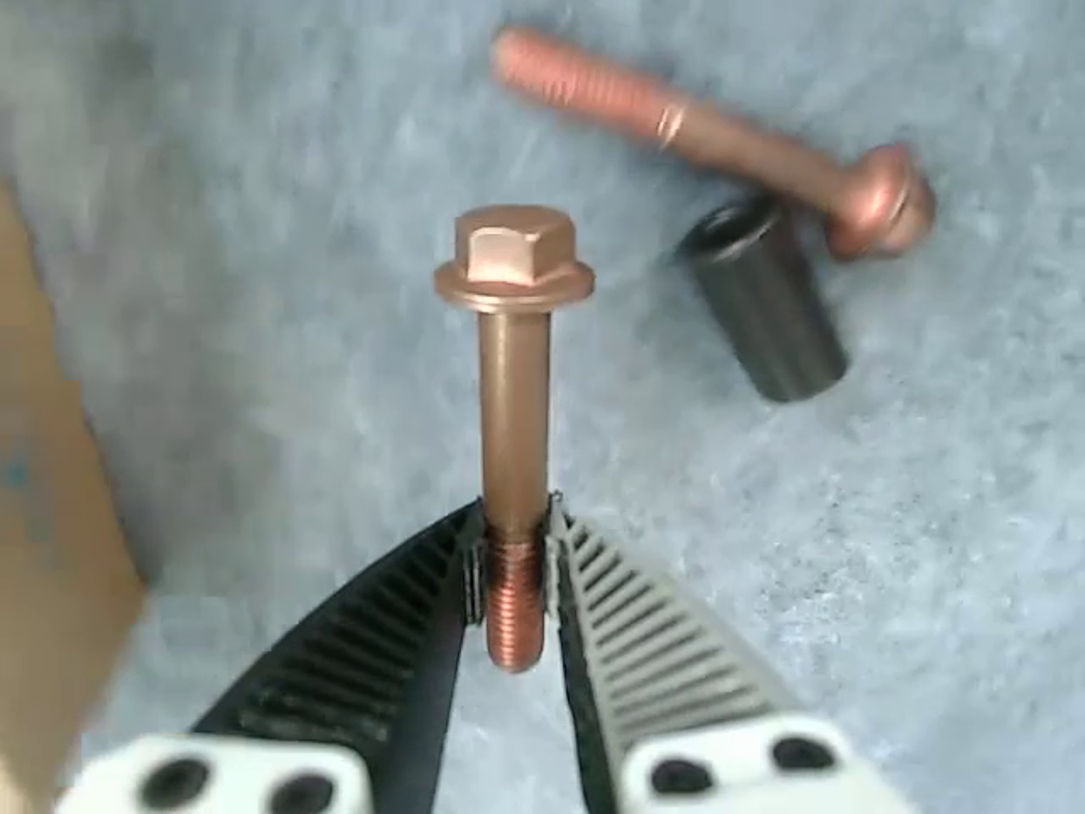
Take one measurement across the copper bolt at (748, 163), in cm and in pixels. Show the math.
True span ≈ 6.9 cm
Edges: (529, 96), (932, 220)
Span in pixels = sqrt((932 - 529)^2 + (220 - 96)^2) = 422 px
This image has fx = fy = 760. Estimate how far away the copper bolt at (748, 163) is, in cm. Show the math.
Distance from the camera = focal length * true span / span in pixels = 760 * 6.9 / 422 = 12.4 cm
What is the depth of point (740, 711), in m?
0.084
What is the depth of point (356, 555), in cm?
15.7
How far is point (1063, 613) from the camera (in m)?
0.196
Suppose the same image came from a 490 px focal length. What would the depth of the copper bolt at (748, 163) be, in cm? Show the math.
Distance from the camera = focal length * true span / span in pixels = 490 * 6.9 / 422 = 8.0 cm
